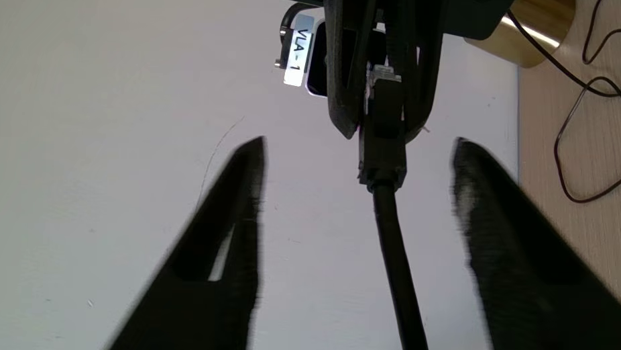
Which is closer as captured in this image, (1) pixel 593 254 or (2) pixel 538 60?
(1) pixel 593 254

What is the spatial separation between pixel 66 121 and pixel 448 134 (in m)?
0.485

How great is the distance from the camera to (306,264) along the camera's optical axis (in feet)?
1.599

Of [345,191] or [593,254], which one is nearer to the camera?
[593,254]

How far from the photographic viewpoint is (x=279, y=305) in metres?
0.463

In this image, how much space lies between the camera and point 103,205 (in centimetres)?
47.3

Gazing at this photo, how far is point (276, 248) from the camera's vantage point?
0.489 metres

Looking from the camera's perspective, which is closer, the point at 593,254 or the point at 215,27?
the point at 593,254

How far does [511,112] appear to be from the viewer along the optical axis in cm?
63.5

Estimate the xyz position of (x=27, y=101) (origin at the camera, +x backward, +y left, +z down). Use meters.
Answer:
(-0.504, 0.327, -0.085)

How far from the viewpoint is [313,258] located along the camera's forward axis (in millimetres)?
491

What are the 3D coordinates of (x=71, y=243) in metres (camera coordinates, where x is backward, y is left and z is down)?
(-0.450, 0.247, 0.071)

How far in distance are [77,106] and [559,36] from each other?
0.636 metres

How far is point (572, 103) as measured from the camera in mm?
523

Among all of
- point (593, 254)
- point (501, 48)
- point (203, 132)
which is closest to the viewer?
point (593, 254)

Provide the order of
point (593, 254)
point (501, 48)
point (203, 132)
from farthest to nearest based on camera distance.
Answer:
point (501, 48), point (203, 132), point (593, 254)

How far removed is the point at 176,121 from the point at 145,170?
74 mm

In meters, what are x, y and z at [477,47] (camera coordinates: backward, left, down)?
(-0.679, -0.266, -0.202)

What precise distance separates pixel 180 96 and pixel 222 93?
5.3 cm

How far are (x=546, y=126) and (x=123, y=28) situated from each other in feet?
1.873

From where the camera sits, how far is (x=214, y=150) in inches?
20.70

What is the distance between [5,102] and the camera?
498 mm

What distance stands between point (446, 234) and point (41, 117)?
498 millimetres
